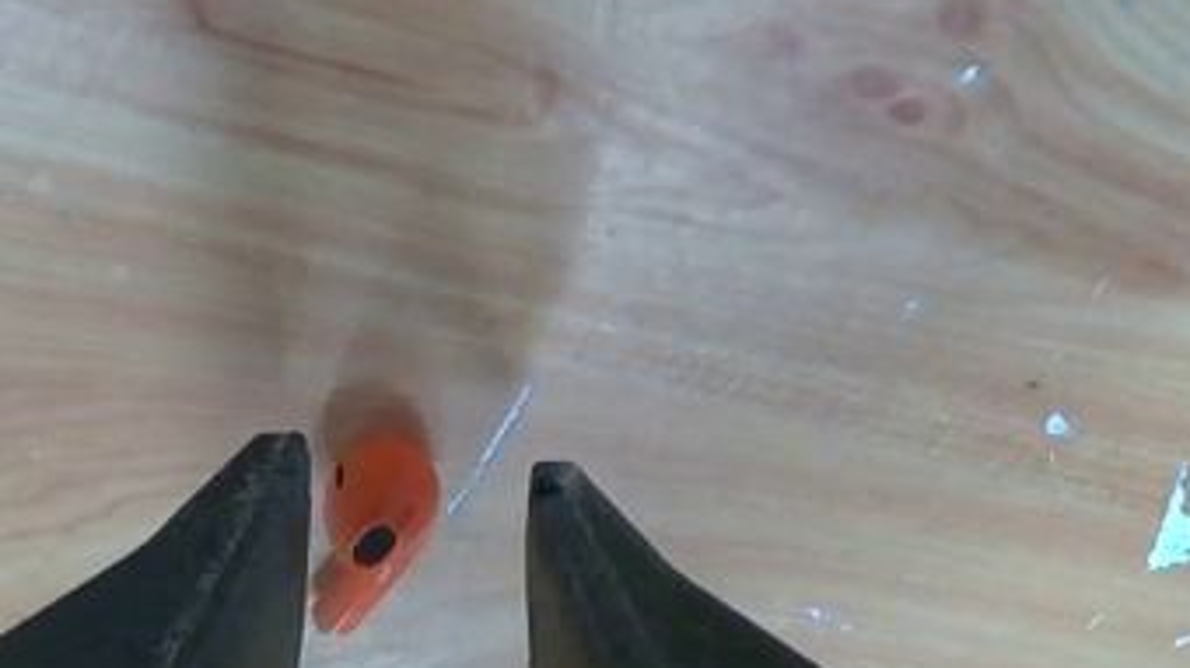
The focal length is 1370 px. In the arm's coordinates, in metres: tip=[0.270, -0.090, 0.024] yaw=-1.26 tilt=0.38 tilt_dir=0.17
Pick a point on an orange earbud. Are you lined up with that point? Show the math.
Orange earbud: pixel (379, 512)
Going straight down, the gripper lands at: (402, 400)
Error right in the picture ≈ -0.002 m
Error up in the picture ≈ -0.013 m
Picture right, in the arm's axes = (cos(yaw), sin(yaw)) = (cos(-1.26), sin(-1.26)) = (0.306, -0.952)
Picture up, in the arm's axes = (-sin(yaw), cos(yaw)) = (0.952, 0.306)
Move = error right × picture right + error up × picture up = -0.002 × (0.306, -0.952) + (-0.013) × (0.952, 0.306) = (-0.013, -0.002) m
Target = tip + move = (0.270, -0.090) + (-0.013, -0.002) = (0.257, -0.092) m
Length of the move = √((-0.013)² + (-0.002)²) = 0.013 m
Lined up (within 0.02 m)? 0.013 < 0.02, so yes
